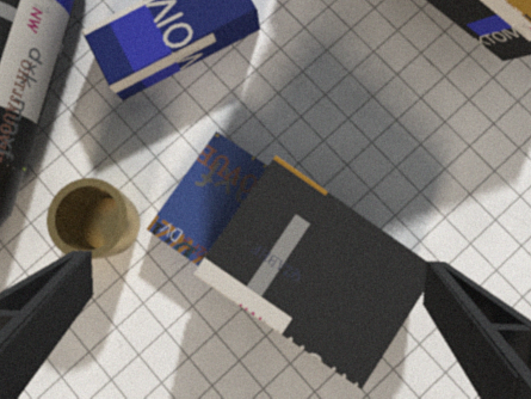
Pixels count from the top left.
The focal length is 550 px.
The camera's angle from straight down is 9 degrees.
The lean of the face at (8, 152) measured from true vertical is 13 degrees.
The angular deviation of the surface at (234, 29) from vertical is 1 degree.
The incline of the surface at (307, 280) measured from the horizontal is 9 degrees.
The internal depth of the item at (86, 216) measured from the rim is 0.9 inches.
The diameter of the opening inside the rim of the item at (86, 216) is 1.0 inches.
